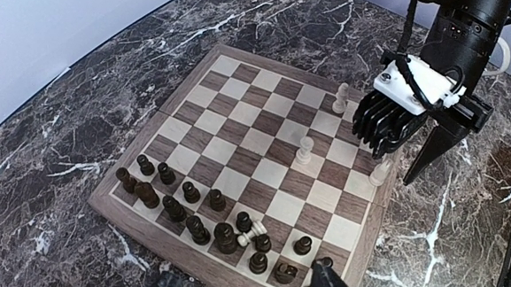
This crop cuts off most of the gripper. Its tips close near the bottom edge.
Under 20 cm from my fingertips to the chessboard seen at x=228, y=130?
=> No.
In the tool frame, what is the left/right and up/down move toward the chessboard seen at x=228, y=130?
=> 1.7 cm to the left; 6.3 cm down.
